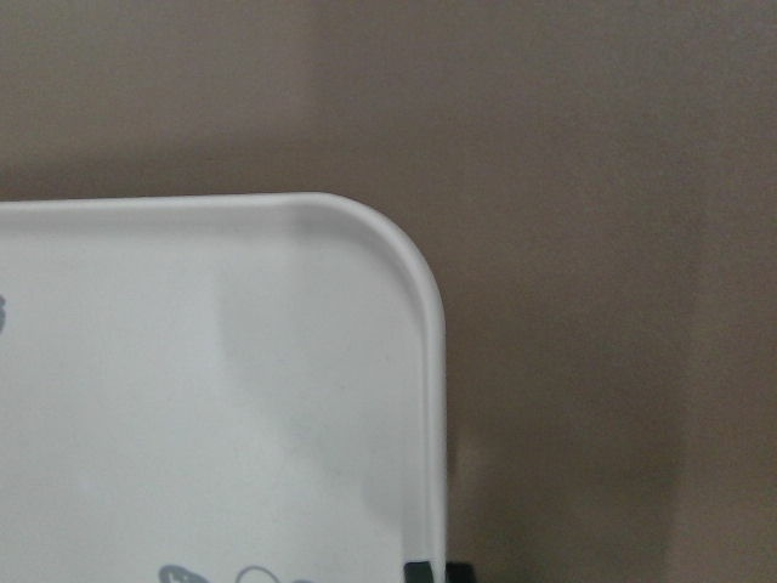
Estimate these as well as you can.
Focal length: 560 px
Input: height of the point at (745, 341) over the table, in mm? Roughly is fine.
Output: It's 0 millimetres up.
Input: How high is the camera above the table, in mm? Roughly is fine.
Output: The camera is at 181 millimetres.
